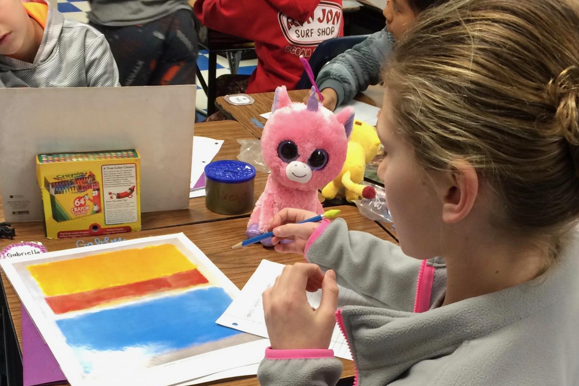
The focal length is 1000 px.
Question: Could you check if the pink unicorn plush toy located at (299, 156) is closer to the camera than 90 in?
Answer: yes

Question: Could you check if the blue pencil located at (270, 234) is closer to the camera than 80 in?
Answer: yes

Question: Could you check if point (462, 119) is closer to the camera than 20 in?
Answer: no

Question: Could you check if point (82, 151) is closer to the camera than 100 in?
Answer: yes

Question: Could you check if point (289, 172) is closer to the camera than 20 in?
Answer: no

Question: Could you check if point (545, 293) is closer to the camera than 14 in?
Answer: no

